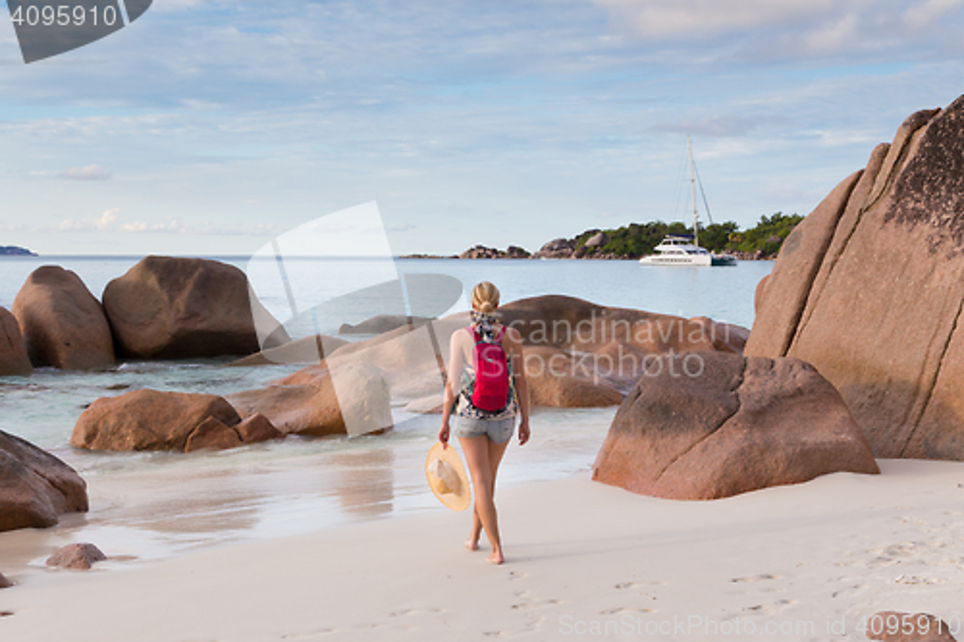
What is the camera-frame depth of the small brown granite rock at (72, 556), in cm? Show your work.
Edge pixels: (48, 558), (106, 558)
True span across the line of sight ≈ 36.1 cm
Apparent span = 106 - 48 = 58 px
Focal length ≈ 780 px
Depth = focal length * true span / apparent span = 780 * 36.1 / 58 = 485.5 cm
